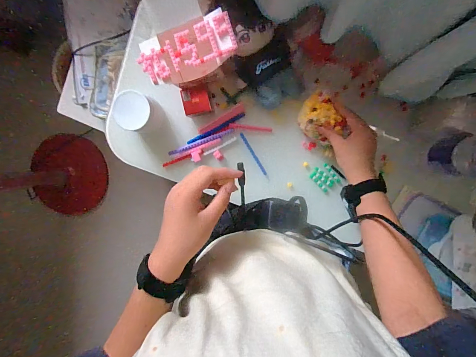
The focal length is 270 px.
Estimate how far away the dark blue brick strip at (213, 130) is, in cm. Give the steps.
Edge pixels: (188, 144), (244, 114)
True size ~ 13.8 cm
Size in pixels = sqrt((244 - 188)**2 + (144 - 114)**2) = 64 px
Distance from the camera = focal length * true size / size in pixels = 270 * 13.8 / 64 = 58.2 cm
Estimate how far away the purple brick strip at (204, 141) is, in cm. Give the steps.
Edge pixels: (168, 154), (233, 129)
True size ~ 14.8 cm
Size in pixels = sqrt((233 - 168)**2 + (154 - 129)**2) = 70 px
Distance from the camera = focal length * true size / size in pixels = 270 * 14.8 / 70 = 57.1 cm
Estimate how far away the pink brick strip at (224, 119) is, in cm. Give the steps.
Edge pixels: (198, 131), (243, 106)
True size ~ 10.9 cm
Size in pixels = sqrt((243 - 198)**2 + (131 - 106)**2) = 51 px
Distance from the camera = focal length * true size / size in pixels = 270 * 10.9 / 51 = 57.7 cm
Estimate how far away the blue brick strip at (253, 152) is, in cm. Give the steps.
Edge pixels: (240, 133), (267, 177)
True size ~ 11.1 cm
Size in pixels = sqrt((267 - 240)**2 + (177 - 133)**2) = 52 px
Distance from the camera = focal length * true size / size in pixels = 270 * 11.1 / 52 = 57.6 cm
